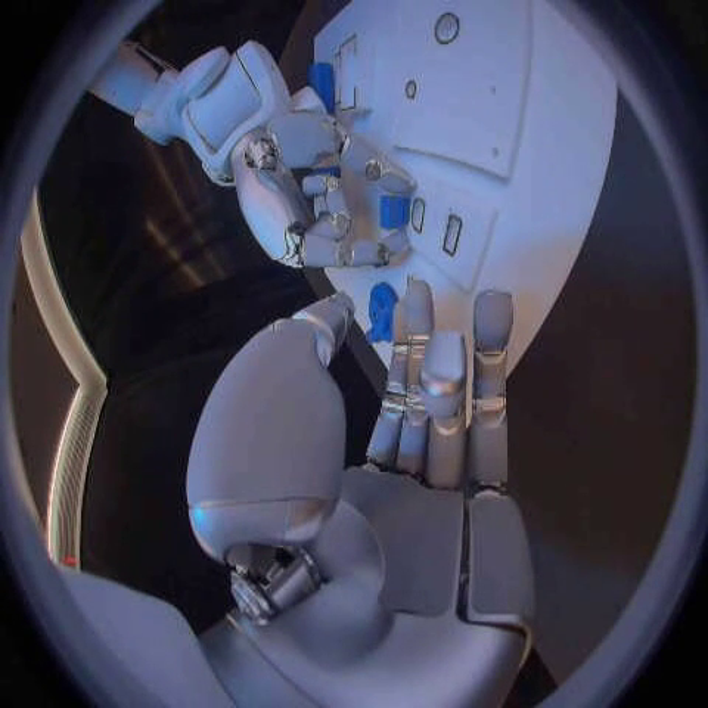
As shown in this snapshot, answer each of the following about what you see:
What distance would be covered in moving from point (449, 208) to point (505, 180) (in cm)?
4.9

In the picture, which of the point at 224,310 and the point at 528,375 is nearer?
the point at 528,375

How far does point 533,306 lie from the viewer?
0.324ft

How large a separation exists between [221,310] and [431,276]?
47.12 inches

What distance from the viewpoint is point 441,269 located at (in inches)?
6.37

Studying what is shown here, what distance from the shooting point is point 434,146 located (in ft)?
0.375

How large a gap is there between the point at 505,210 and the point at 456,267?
5.3 centimetres

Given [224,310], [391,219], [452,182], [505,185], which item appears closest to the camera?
[505,185]

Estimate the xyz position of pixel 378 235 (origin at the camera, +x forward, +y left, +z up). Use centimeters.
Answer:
(22.8, -2.5, 11.7)

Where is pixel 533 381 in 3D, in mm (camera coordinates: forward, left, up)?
(112, -129, -16)

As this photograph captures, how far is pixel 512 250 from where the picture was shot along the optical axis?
0.328 ft

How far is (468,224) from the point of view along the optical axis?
4.68 inches

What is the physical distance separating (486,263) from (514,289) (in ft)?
0.084

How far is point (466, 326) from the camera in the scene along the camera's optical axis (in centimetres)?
15.8

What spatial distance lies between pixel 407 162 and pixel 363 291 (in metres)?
0.184

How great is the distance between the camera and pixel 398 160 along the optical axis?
0.153 m

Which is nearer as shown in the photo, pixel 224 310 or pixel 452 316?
pixel 452 316

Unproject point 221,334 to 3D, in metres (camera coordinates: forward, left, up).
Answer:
(0.912, 0.730, 0.083)

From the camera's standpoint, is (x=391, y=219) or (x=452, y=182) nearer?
(x=452, y=182)

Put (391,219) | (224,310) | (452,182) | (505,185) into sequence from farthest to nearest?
1. (224,310)
2. (391,219)
3. (452,182)
4. (505,185)

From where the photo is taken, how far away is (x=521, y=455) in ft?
0.433

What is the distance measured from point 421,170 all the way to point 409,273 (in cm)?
8.9

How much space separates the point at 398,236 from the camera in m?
0.176
